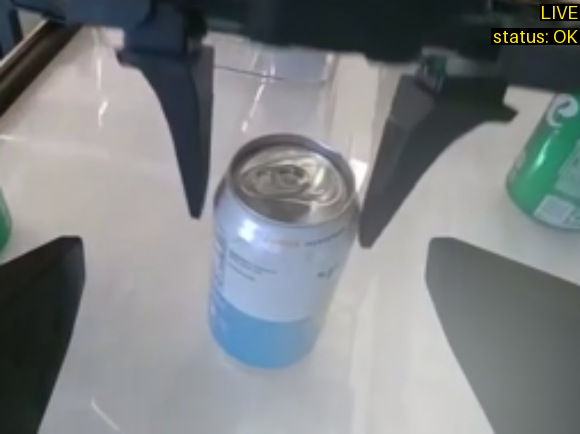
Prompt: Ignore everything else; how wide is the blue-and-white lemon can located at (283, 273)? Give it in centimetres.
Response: I'd estimate 5.8 cm.

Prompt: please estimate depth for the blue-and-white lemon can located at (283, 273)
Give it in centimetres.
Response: Depth: 22.1 cm.

